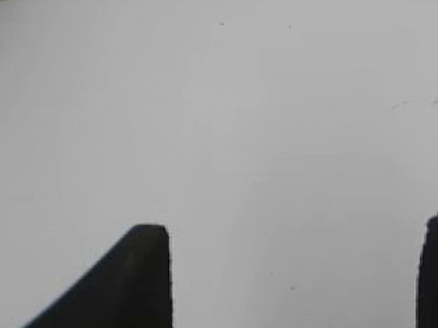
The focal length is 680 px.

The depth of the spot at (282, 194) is 37 centimeters.
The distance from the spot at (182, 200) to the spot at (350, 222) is 9 centimeters.
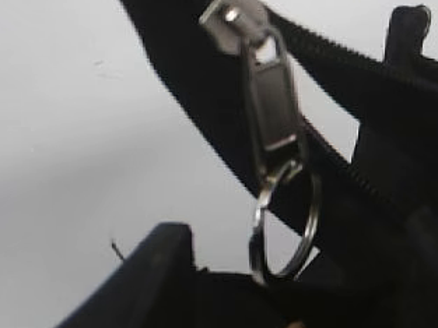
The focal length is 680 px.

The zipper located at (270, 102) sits 12 centimeters from the camera.
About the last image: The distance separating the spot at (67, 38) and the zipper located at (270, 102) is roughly 31 centimeters.
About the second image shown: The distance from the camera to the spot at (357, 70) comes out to 13 centimeters.
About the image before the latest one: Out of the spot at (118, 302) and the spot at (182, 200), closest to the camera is the spot at (118, 302).
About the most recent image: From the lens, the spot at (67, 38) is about 41 centimeters away.
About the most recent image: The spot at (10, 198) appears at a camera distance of 36 centimeters.
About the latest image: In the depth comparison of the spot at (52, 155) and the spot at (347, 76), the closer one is the spot at (347, 76).
